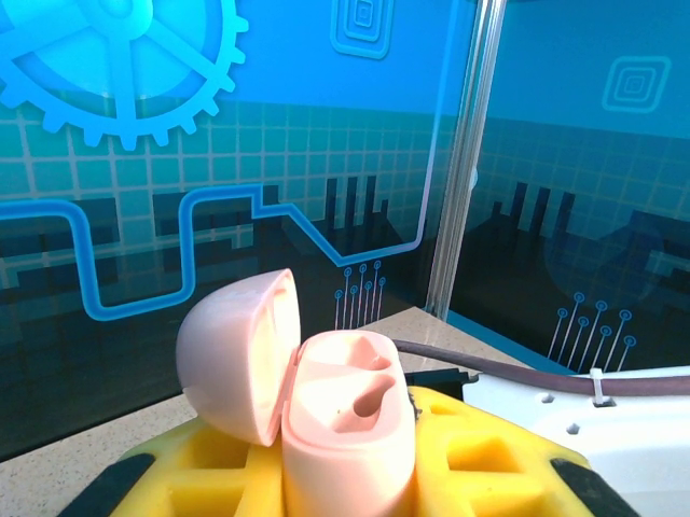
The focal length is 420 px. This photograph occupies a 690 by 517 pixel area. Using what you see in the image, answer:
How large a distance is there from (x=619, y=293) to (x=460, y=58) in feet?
1.606

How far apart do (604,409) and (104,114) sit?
49.8 centimetres

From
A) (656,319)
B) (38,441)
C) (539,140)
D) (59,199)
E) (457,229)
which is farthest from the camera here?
(457,229)

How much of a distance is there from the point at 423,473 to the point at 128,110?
0.503 meters

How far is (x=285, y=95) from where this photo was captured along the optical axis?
22.30 inches

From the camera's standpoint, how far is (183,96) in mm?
485

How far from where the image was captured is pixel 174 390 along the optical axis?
1.952 feet

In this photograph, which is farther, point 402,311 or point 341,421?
point 402,311

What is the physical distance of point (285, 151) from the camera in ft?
1.953

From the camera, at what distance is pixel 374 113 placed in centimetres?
67.6

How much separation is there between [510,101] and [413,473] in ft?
2.689

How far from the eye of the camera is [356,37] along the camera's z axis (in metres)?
0.609

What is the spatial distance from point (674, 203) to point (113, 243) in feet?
2.482

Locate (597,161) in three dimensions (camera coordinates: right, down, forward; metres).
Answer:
(0.405, -0.155, 0.665)

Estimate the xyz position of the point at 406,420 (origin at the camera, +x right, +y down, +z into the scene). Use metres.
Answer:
(0.009, 0.024, 0.061)

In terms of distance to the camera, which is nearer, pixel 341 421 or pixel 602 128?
pixel 341 421

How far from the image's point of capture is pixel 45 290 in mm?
454

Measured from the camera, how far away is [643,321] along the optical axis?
0.654 m

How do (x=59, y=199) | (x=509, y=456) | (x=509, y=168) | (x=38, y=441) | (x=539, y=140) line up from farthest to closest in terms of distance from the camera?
1. (x=509, y=168)
2. (x=539, y=140)
3. (x=38, y=441)
4. (x=59, y=199)
5. (x=509, y=456)

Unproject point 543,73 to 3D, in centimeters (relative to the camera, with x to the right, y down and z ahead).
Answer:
(33.8, -31.3, 70.5)

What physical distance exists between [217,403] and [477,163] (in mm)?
847

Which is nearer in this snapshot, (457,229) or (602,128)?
(602,128)

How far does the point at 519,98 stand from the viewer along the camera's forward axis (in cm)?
74.5
